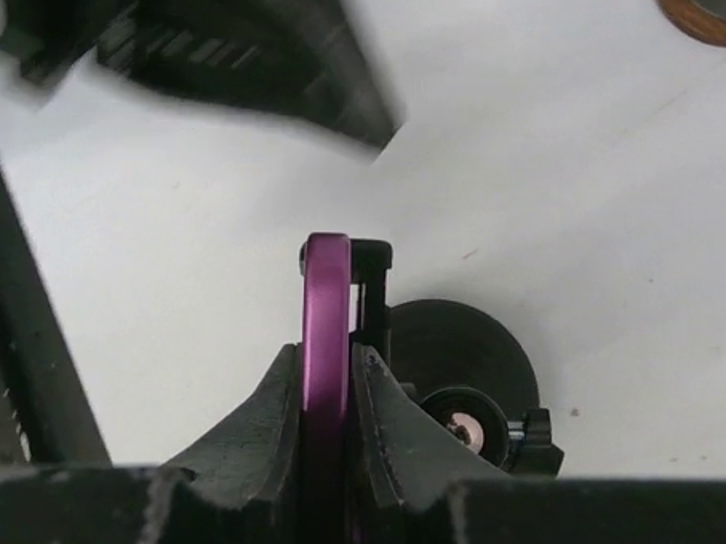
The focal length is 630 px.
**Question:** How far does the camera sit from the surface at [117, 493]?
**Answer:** The surface at [117, 493] lies at roughly 3.3 cm from the camera.

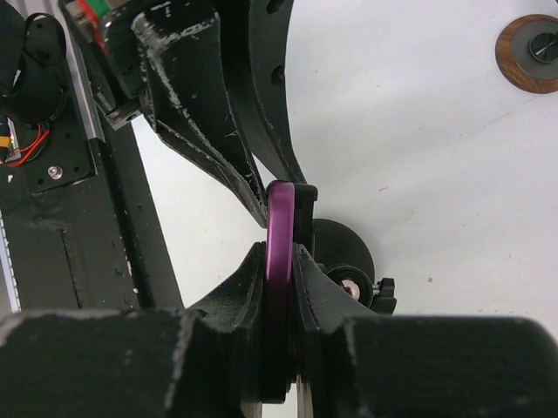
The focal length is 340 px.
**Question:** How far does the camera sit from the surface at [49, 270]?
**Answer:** The surface at [49, 270] lies at roughly 35.2 cm from the camera.

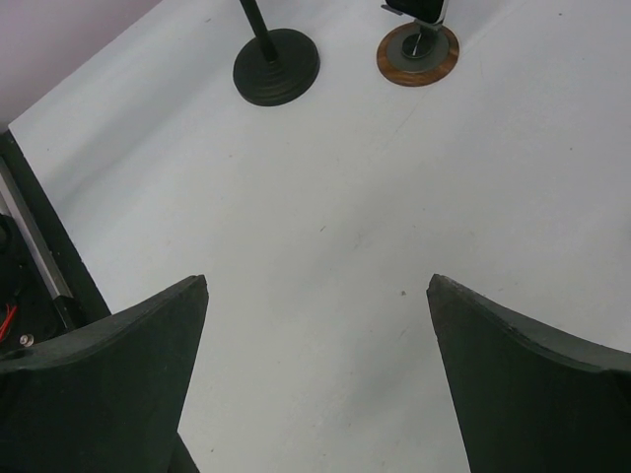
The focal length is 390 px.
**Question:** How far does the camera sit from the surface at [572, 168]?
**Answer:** The surface at [572, 168] lies at roughly 36.5 cm from the camera.

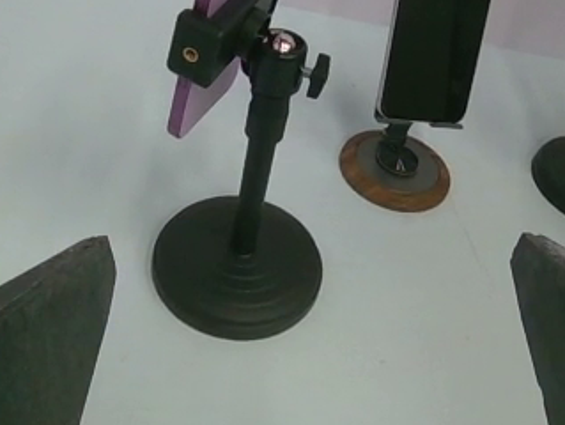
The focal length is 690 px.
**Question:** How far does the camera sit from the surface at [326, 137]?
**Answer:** The surface at [326, 137] lies at roughly 58.4 cm from the camera.

